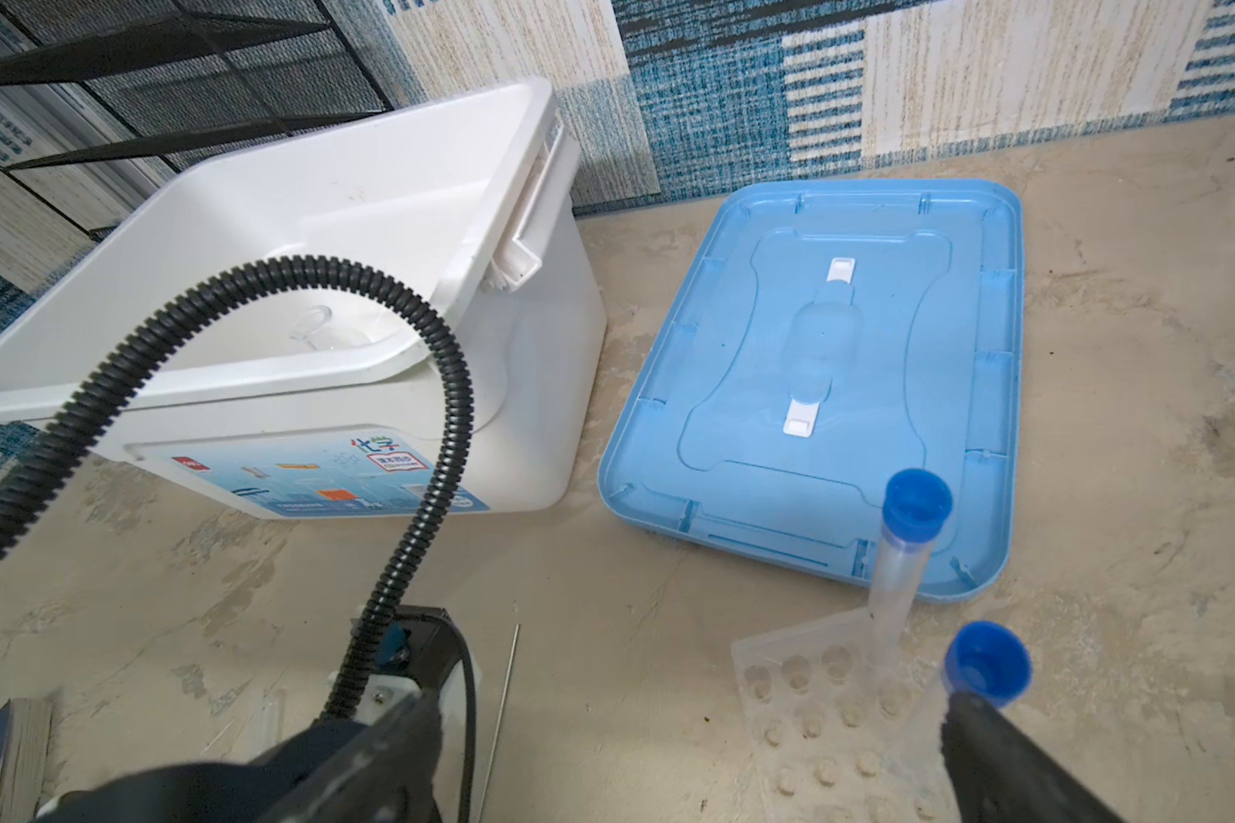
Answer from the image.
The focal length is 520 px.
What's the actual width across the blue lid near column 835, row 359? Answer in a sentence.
I'd say 25.5 cm.
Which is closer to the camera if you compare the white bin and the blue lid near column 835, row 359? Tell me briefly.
The white bin.
